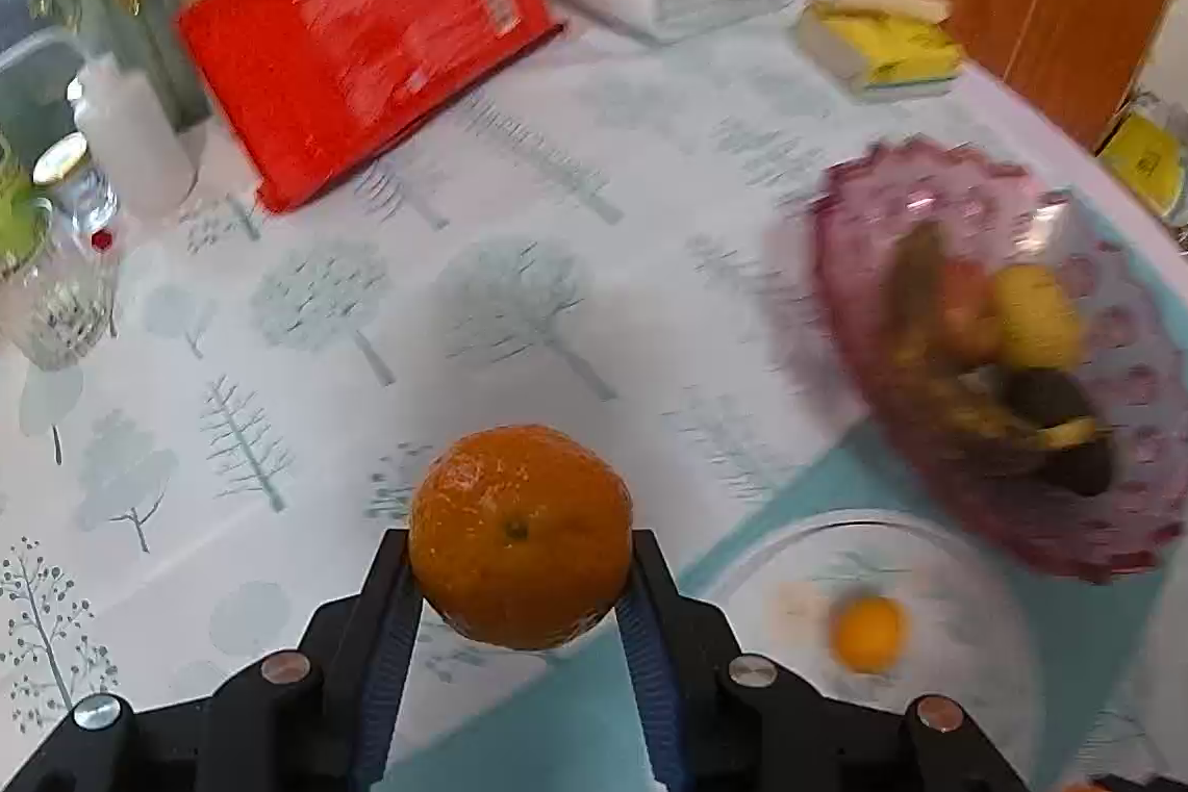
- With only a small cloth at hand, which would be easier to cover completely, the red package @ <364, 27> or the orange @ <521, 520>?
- The orange.
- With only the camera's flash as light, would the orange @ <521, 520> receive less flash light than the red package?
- No.
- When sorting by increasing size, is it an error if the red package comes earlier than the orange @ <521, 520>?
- Yes.
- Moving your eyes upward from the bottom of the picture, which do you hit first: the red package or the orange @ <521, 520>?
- The orange.
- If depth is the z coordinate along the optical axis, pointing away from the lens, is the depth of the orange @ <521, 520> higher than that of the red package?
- No.
